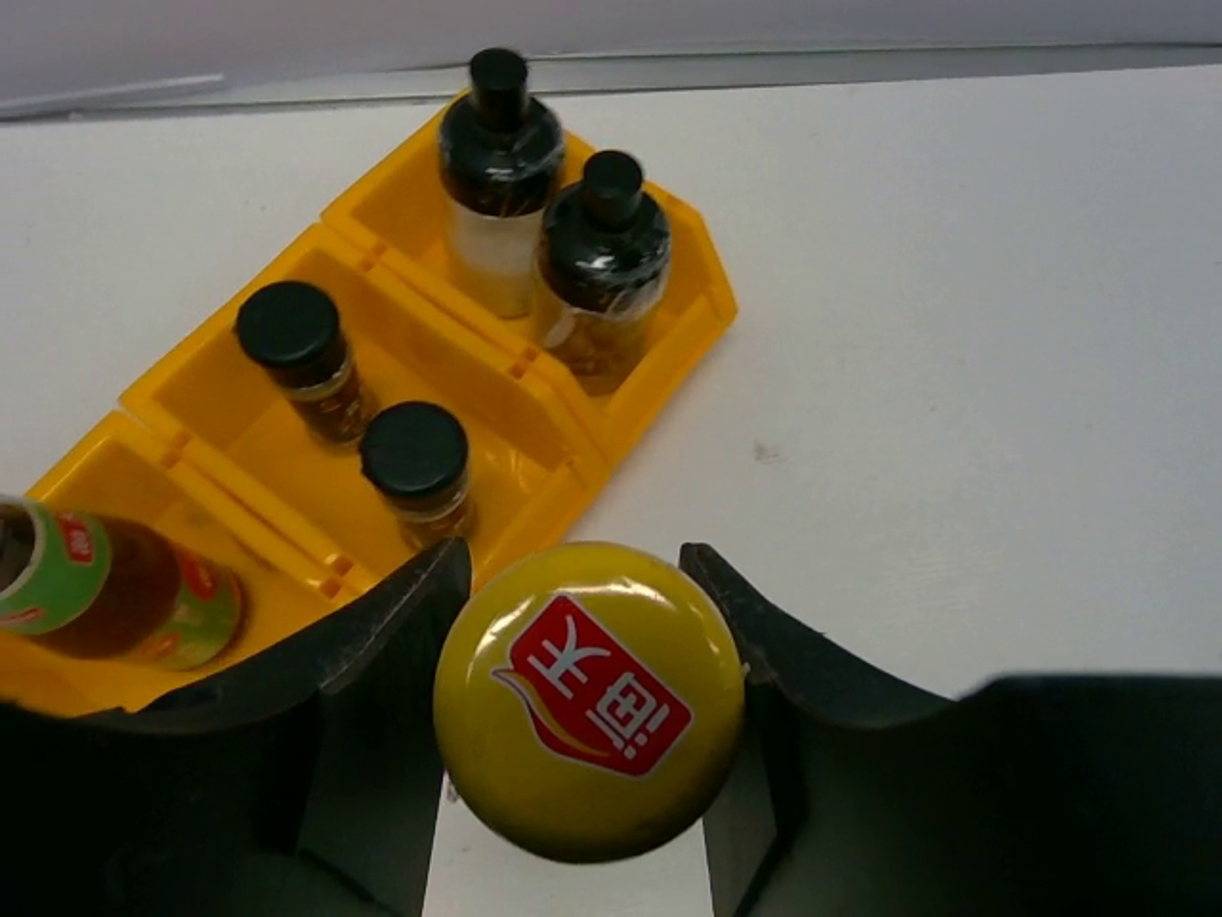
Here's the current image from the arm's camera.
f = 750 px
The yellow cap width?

Best guess: 3.5 centimetres.

